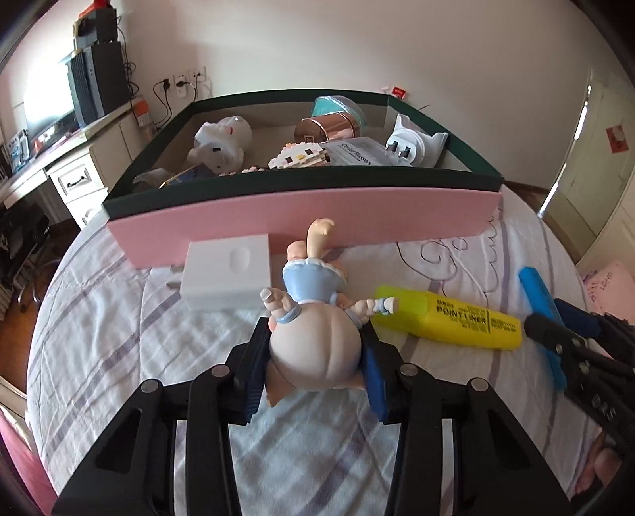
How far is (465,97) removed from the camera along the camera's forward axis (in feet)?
3.622

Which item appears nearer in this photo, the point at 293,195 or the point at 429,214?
the point at 293,195

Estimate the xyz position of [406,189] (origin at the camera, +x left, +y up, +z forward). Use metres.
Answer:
(-0.056, 0.042, 0.133)

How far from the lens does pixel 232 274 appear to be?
122 millimetres

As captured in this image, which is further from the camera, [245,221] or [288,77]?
[288,77]

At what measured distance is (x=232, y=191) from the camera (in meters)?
0.119

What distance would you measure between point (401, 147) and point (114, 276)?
256 mm

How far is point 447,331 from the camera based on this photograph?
112mm

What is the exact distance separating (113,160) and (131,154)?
6.16 inches

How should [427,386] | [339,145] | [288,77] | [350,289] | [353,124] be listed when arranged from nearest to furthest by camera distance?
1. [427,386]
2. [350,289]
3. [339,145]
4. [353,124]
5. [288,77]

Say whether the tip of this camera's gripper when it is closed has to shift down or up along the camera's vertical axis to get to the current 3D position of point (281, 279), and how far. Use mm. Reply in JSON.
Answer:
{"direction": "up", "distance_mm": 24}

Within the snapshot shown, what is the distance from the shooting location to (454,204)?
0.480 feet

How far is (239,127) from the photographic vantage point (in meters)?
0.202

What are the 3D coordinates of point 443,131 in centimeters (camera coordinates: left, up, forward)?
(-13.3, 13.1, 19.5)

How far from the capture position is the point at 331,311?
3.73 inches

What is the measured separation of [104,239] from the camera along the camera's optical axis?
16.0 centimetres

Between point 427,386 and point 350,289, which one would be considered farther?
point 350,289

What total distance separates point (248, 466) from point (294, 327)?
2.76 inches

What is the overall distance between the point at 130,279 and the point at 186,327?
6.5 cm

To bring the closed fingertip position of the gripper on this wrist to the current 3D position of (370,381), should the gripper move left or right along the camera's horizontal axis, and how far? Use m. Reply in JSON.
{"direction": "right", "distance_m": 0.022}

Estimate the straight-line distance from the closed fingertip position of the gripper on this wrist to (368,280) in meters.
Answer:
0.045

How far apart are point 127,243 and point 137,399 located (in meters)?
0.112

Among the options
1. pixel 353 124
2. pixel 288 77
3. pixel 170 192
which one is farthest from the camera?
pixel 288 77

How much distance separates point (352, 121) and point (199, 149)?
0.153 meters

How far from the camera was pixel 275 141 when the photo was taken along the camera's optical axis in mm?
264

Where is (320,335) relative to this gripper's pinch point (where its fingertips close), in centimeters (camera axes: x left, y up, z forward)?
(-0.3, 0.7, -4.2)

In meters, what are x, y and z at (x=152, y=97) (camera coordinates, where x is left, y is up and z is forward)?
(0.825, 0.851, 0.847)
